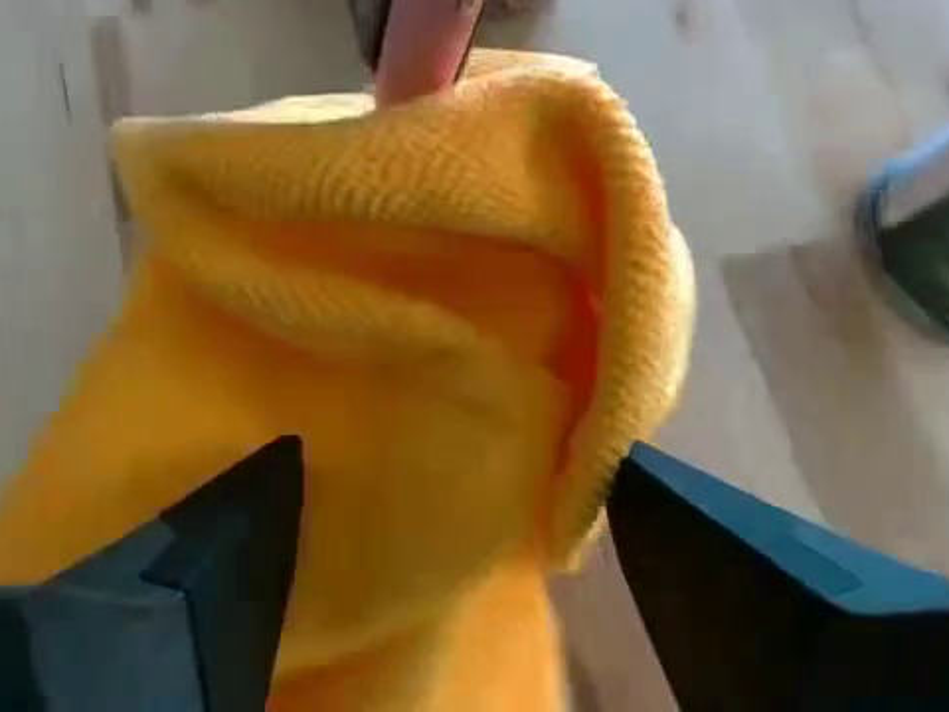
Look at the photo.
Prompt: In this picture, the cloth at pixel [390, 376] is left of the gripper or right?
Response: left

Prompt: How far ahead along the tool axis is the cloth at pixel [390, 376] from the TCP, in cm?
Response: 0.5

